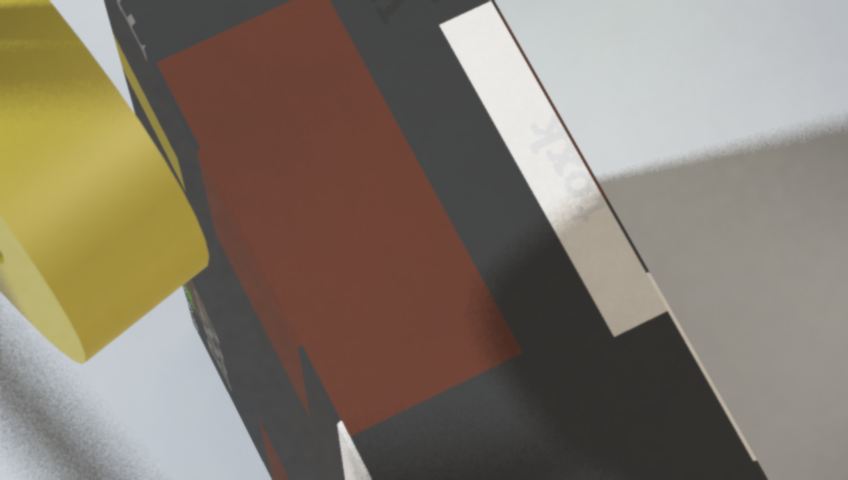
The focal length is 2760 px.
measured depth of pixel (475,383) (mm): 461
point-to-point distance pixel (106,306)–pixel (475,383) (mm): 148
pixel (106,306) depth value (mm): 322
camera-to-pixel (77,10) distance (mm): 721
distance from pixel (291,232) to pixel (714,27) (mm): 270
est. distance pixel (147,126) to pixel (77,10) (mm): 177
